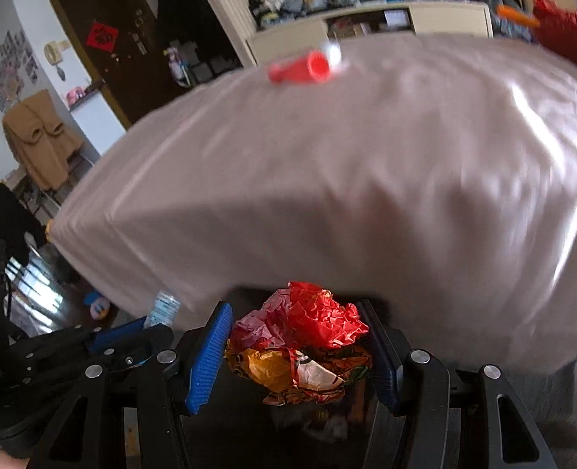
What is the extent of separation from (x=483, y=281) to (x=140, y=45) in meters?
2.827

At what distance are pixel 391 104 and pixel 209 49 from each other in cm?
216.3

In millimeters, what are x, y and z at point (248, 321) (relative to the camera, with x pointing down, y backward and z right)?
(37, -107, -17)

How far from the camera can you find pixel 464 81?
6.58 inches

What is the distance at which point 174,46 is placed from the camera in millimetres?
1673

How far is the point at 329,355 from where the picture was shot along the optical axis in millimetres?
89

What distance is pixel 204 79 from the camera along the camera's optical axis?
189.7 centimetres

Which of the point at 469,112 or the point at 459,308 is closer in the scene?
the point at 469,112

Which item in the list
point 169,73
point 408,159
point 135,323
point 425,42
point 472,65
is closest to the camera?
point 408,159

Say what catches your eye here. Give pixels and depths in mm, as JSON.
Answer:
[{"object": "crumpled red wrapper", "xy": [311, 327], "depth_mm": 91}]

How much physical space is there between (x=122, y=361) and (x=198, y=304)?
21.2cm

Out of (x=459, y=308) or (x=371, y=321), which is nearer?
(x=371, y=321)

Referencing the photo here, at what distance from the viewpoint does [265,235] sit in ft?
0.592

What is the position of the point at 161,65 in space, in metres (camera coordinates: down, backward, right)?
(-1.580, -1.836, -1.177)

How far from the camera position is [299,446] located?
0.306 meters

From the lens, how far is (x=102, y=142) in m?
1.376

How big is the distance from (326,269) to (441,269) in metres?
0.089

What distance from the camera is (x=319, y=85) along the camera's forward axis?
25.1 cm
